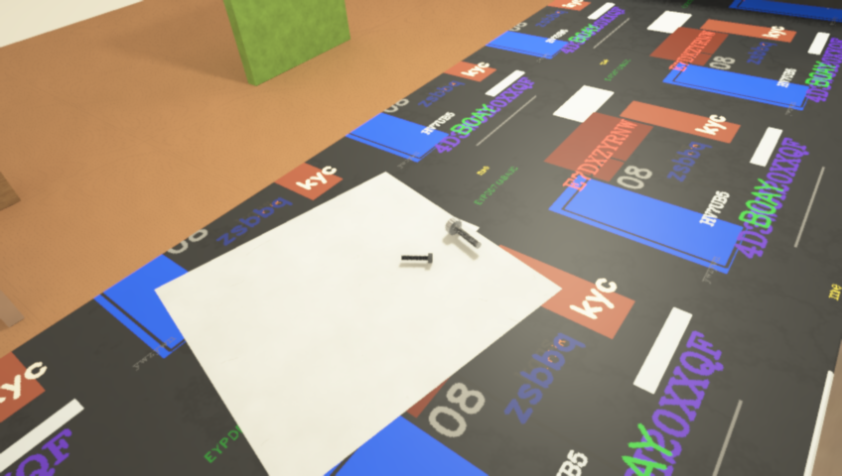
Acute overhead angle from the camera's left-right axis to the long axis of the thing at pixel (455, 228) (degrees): 54°
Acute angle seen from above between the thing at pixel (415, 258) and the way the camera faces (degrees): 81°
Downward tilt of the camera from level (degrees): 41°
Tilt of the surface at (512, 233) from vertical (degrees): 90°
